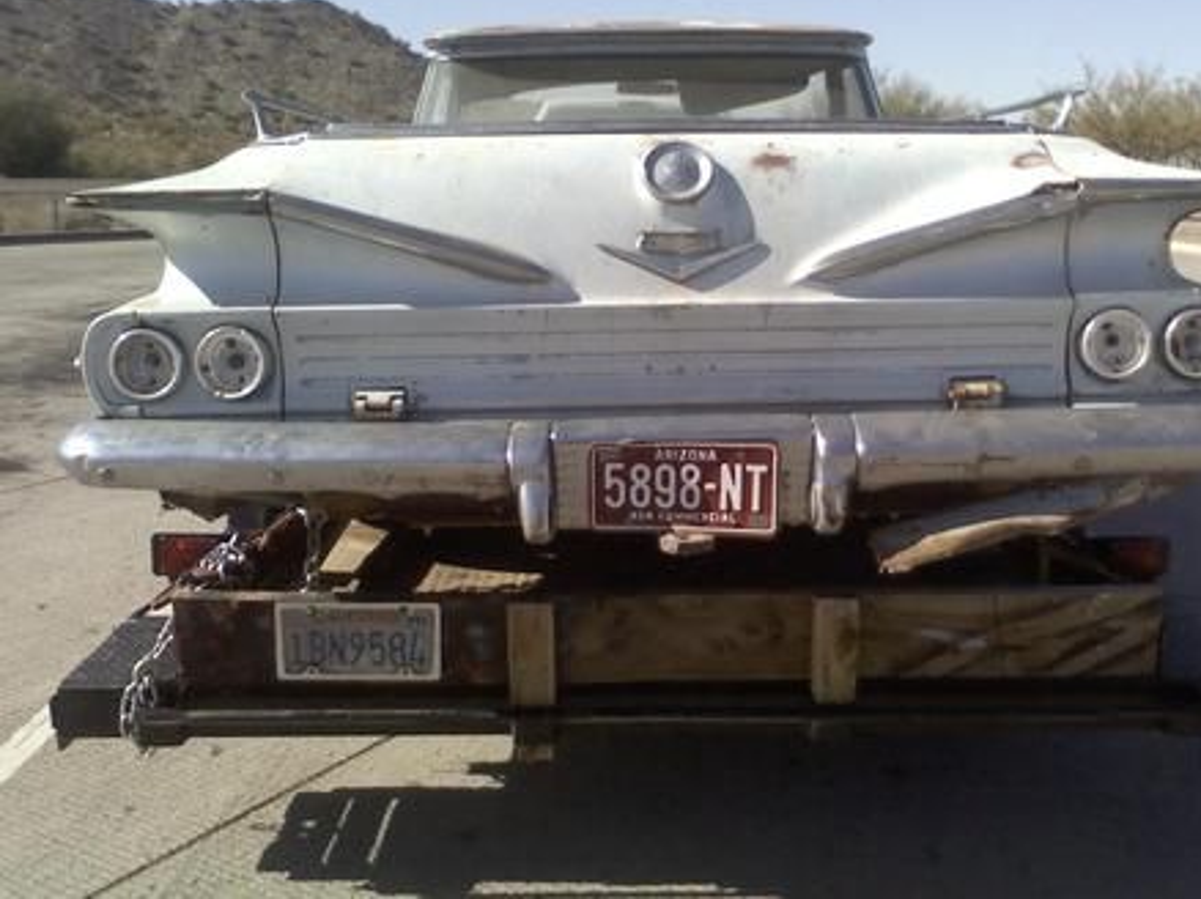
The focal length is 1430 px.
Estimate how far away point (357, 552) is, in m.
3.644
